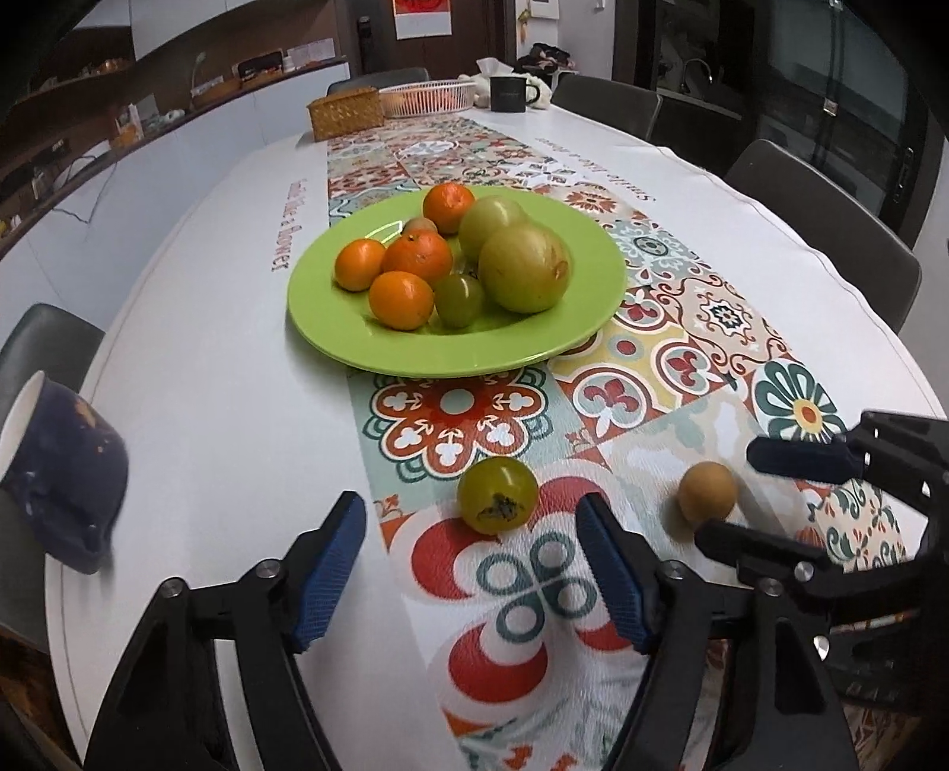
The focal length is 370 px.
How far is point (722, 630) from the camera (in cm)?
5.5
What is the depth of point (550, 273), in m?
0.167
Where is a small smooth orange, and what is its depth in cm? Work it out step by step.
Location: (400, 298)
Endpoints: (368, 292), (433, 308)
Apparent span = √((433 − 368)² + (308 − 292)²) = 67 px
True span ≈ 3.5 cm
Distance from the camera = focal length × true span / apparent span = 370 × 3.5 / 67 = 19.3 cm
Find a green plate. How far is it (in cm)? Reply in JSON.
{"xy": [334, 316], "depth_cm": 19.0}
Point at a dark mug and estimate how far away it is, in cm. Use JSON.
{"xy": [509, 89], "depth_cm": 59.1}
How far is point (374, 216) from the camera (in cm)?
25.9
